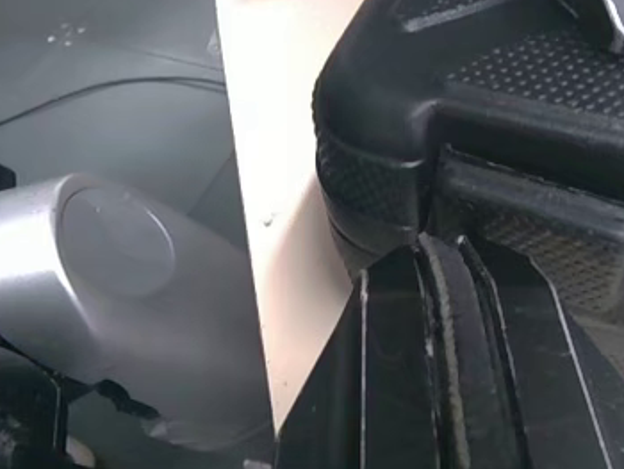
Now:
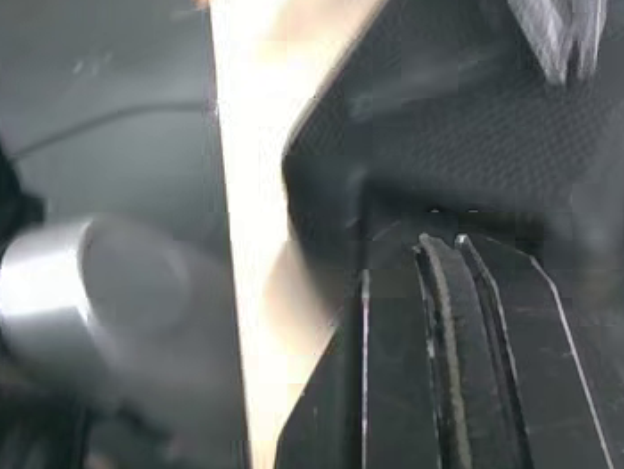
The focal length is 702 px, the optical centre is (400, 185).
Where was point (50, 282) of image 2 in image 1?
[20, 245]
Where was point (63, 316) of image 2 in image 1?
[37, 281]
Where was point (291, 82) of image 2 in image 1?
[298, 7]
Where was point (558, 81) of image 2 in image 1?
moved
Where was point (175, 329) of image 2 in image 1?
[161, 295]
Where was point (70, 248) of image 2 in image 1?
[43, 208]
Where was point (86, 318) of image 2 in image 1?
[64, 283]
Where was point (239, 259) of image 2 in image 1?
[247, 196]
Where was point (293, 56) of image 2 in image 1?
out of view
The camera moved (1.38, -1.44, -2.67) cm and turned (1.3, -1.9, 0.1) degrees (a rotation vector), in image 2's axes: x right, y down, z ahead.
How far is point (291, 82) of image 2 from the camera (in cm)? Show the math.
Same point in image 1: (298, 7)
Lens distortion: small
Without the rotation = (298, 7) rotated by (-1.3, 1.9, -0.1) degrees = (322, 25)
Disparity in y = 25 − 82 = -57 px
Pixels from centre = 25 − 185 = -160 px
Depth = (focal length × move down − pixels from centre × move ahead) ÷ disparity = (702 × (-1.44) − (-160) × (-2.67)) ÷ (-57) = (-1010.88 − 427.2) ÷ (-57) = -1438.08 ÷ (-57) = 25.2 cm
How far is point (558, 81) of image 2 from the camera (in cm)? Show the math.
Same point in image 1: it moved, so can't triangulate
Depth by eye ≈ 13.4 cm
